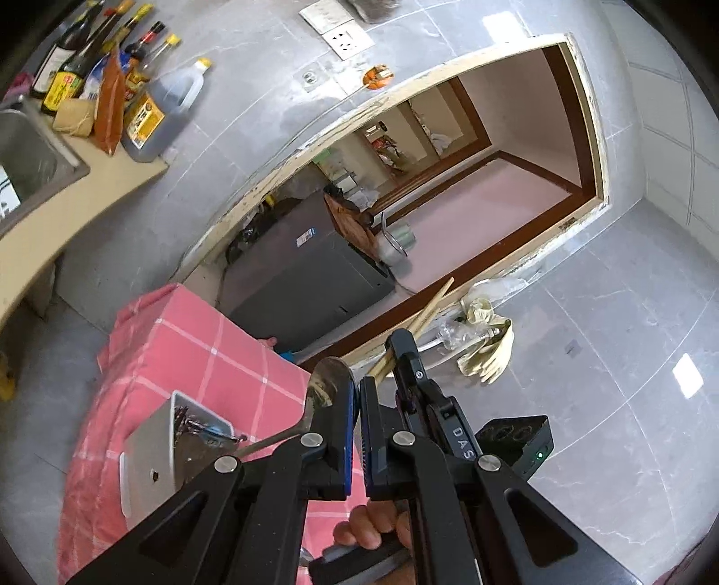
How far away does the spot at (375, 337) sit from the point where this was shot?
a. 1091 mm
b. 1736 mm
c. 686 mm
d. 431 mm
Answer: a. 1091 mm
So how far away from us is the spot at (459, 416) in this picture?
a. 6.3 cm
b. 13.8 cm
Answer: b. 13.8 cm
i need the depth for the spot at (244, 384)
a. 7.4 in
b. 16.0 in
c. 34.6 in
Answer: b. 16.0 in
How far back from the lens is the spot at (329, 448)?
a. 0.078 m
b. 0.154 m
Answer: a. 0.078 m
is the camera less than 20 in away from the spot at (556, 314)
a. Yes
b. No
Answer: b. No
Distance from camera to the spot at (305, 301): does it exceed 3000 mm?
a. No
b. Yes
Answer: a. No
